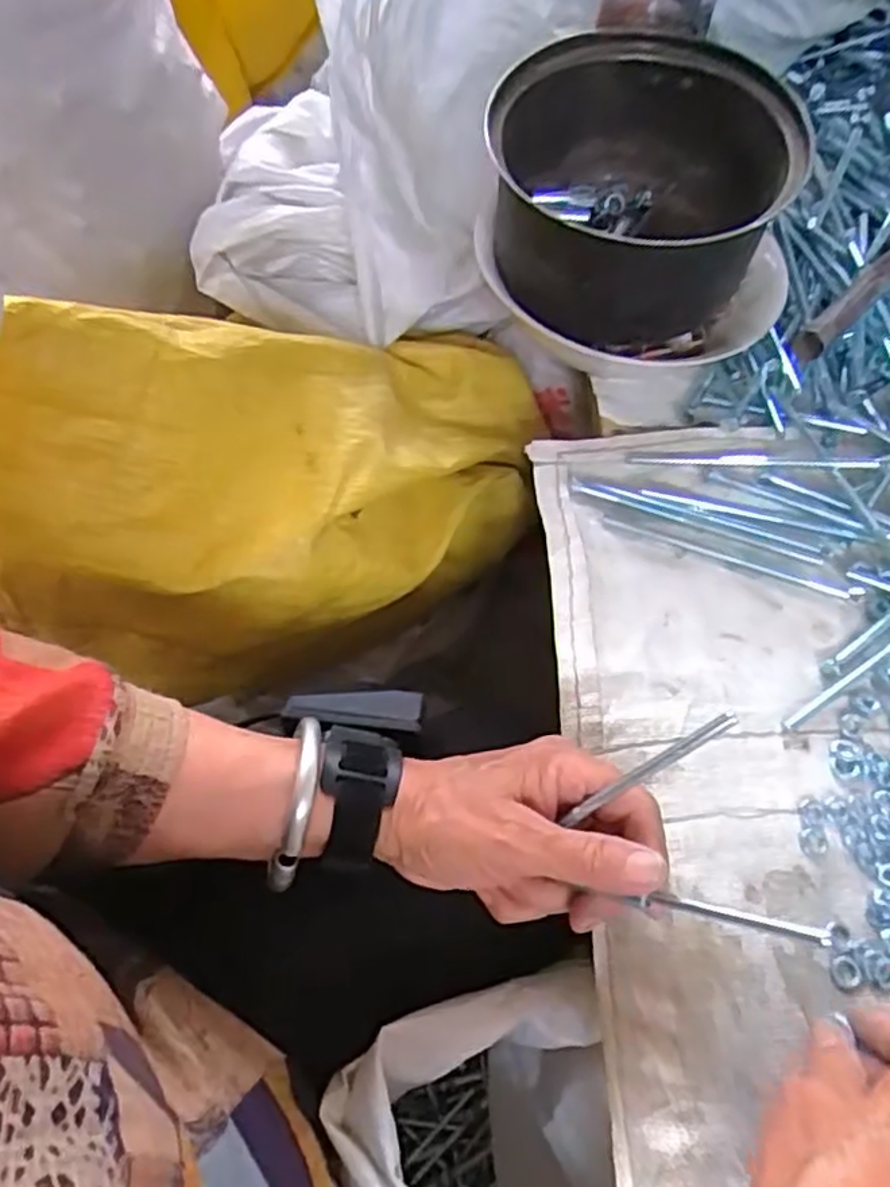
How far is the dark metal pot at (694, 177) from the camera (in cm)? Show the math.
Edge pixels: (486, 146), (814, 146)
Physical span: about 20.0 cm
Span in the image = 814 - 486 = 328 px
Focal length: about 790 px
Depth = focal length * physical span / span in the image = 790 * 20.0 / 328 = 48.2 cm
